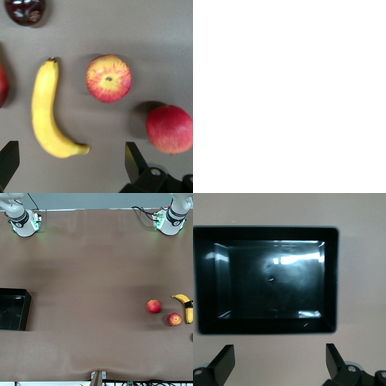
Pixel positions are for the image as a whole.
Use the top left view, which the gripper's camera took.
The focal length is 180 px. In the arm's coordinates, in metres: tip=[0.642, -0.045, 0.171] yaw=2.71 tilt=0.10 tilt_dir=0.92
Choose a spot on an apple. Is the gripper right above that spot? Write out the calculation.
Apple: at (108, 78)
Spot straight below the gripper: (79, 99)
Error right in the picture ≈ 0.046 m
Error up in the picture ≈ 0.050 m
Picture right, in the arm's axes = (cos(yaw), sin(yaw)) = (cos(2.71), sin(2.71)) = (-0.908, 0.418)
Picture up, in the arm's axes = (-sin(yaw), cos(yaw)) = (-0.418, -0.908)
Move = error right × picture right + error up × picture up = 0.046 × (-0.908, 0.418) + 0.050 × (-0.418, -0.908) = (-0.063, -0.026) m
New position = tip + move = (0.642, -0.045) + (-0.063, -0.026) = (0.579, -0.071) m
Length of the move = √((-0.063)² + (-0.026)²) = 0.068 m
Lined up (within 0.02 m)? 0.068 ≥ 0.02, so no
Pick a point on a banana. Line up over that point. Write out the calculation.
Banana: at (47, 113)
Spot straight below the gripper: (79, 99)
Error right in the picture ≈ -0.055 m
Error up in the picture ≈ -0.015 m
Picture right, in the arm's axes = (cos(yaw), sin(yaw)) = (cos(2.71), sin(2.71)) = (-0.908, 0.418)
Picture up, in the arm's axes = (-sin(yaw), cos(yaw)) = (-0.418, -0.908)
Move = error right × picture right + error up × picture up = -0.055 × (-0.908, 0.418) + (-0.015) × (-0.418, -0.908) = (0.056, -0.009) m
New position = tip + move = (0.642, -0.045) + (0.056, -0.009) = (0.698, -0.054) m
Length of the move = √(0.056² + (-0.009)²) = 0.057 m
Lined up to begin with (within 0.02 m)? 0.057 ≥ 0.02, so no
